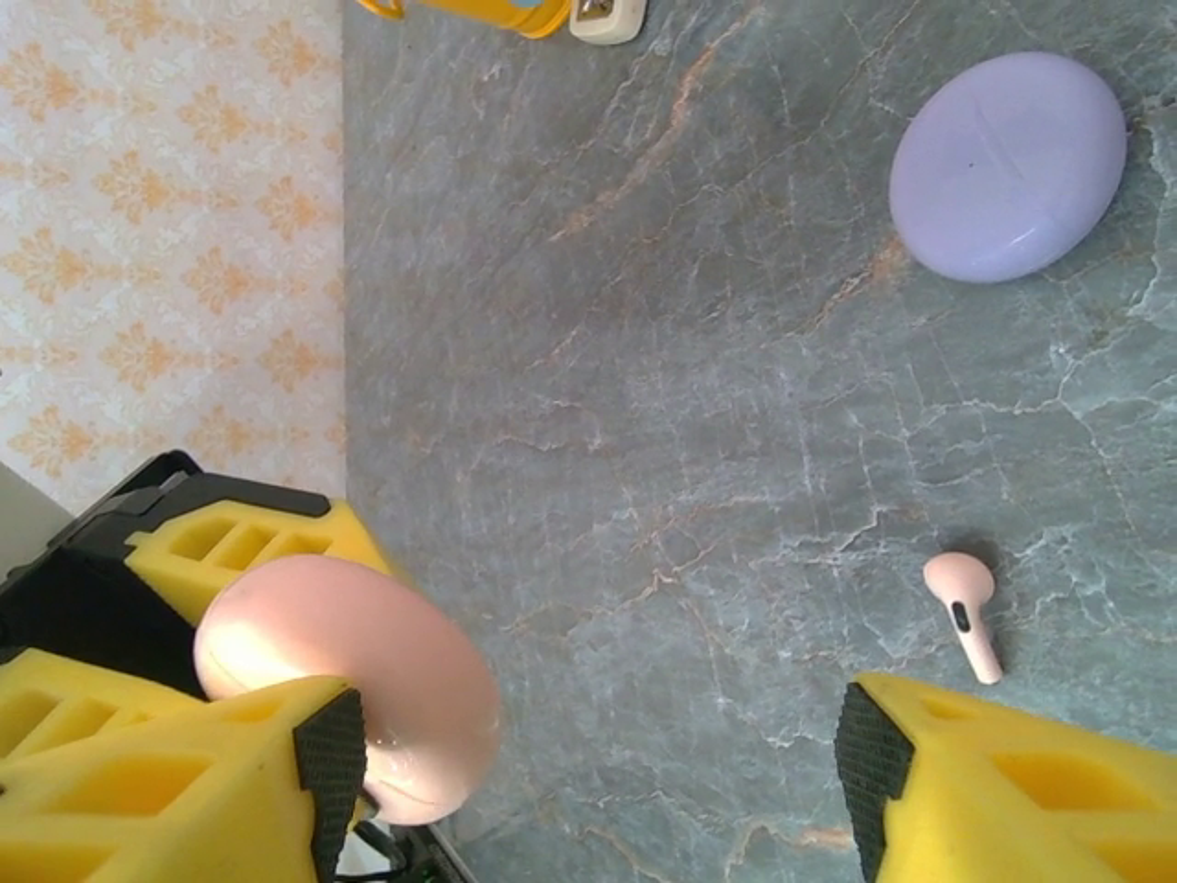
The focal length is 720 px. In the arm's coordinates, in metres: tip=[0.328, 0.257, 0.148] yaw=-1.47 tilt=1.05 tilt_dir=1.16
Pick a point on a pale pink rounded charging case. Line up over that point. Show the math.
Pale pink rounded charging case: pixel (304, 615)
Going straight down, the gripper lands at: (1072, 581)
Offset right in the picture ~ -0.024 m
Offset up in the picture ~ 0.010 m, ignoring height (the point only appears below the landing spot because of the viewpoint)
Picture right, in the arm's axes = (cos(yaw), sin(yaw)) = (cos(-1.47), sin(-1.47)) = (0.101, -0.995)
Picture up, in the arm's axes = (-sin(yaw), cos(yaw)) = (0.995, 0.101)
Move = offset right * picture right + offset up * picture up = -0.024 * (0.101, -0.995) + 0.010 * (0.995, 0.101) = (0.008, 0.025) m
Target = tip + move = (0.328, 0.257) + (0.008, 0.025) = (0.336, 0.282) m
Length of the move = sqrt(0.008**2 + 0.025**2) = 0.026 m
Lined up before the move (within 0.02 m)? 0.026 >= 0.02, so no
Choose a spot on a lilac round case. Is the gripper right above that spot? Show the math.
Lilac round case: pixel (1006, 170)
Going straight down, the gripper lands at: (1072, 581)
Offset right in the picture ~ -0.004 m
Offset up in the picture ~ 0.091 m
Picture right, in the arm's axes = (cos(yaw), sin(yaw)) = (cos(-1.47), sin(-1.47)) = (0.101, -0.995)
Picture up, in the arm's axes = (-sin(yaw), cos(yaw)) = (0.995, 0.101)
Move = offset right * picture right + offset up * picture up = -0.004 * (0.101, -0.995) + 0.091 * (0.995, 0.101) = (0.090, 0.013) m
Target = tip + move = (0.328, 0.257) + (0.090, 0.013) = (0.418, 0.270) m
Length of the move = sqrt(0.090**2 + 0.013**2) = 0.091 m
Lined up (within 0.02 m)? 0.091 >= 0.02, so no
